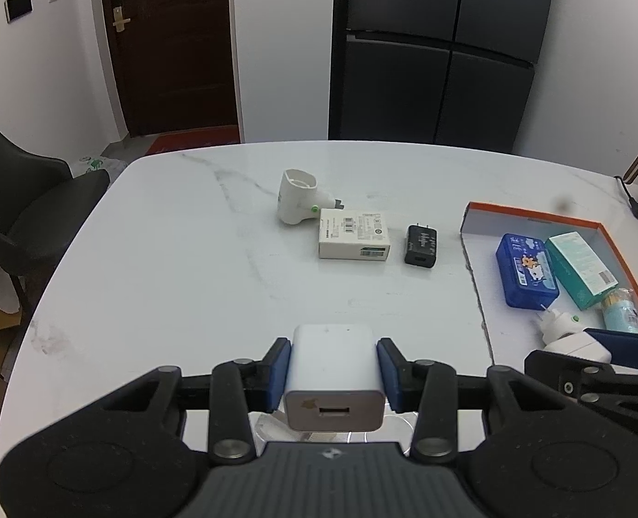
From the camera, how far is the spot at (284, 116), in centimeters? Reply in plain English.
The spot at (284, 116) sits 124.9 centimeters from the camera.
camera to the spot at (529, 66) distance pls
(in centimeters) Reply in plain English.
The depth of the spot at (529, 66) is 107.7 centimeters.
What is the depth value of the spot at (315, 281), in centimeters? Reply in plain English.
From where the picture was taken, the spot at (315, 281) is about 35.9 centimeters away.
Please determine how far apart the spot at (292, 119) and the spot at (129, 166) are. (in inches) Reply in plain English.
Between the spot at (292, 119) and the spot at (129, 166), the distance is 33.4 inches.
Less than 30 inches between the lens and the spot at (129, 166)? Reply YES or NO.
YES.
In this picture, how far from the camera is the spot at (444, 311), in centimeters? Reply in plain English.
The spot at (444, 311) sits 33.2 centimeters from the camera.
